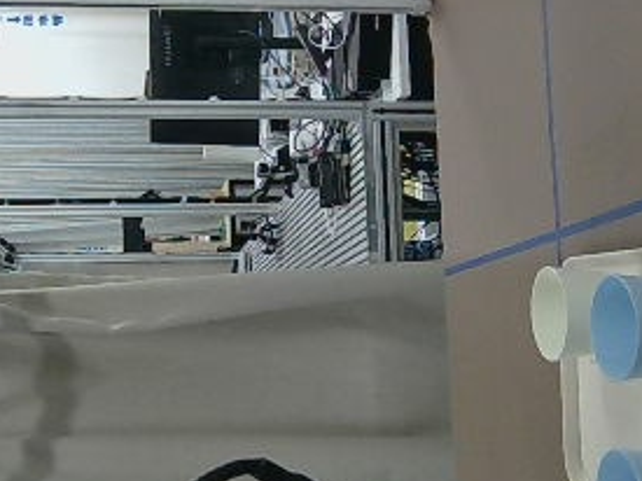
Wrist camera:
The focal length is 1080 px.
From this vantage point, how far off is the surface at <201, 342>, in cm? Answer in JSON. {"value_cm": 198.4}
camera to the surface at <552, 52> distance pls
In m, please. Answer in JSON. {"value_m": 1.104}
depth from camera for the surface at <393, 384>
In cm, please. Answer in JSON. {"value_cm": 201.6}
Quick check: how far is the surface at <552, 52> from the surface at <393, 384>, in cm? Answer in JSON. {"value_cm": 102.5}
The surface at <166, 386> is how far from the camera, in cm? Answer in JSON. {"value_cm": 197.3}
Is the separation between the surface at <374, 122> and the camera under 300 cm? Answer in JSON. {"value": true}
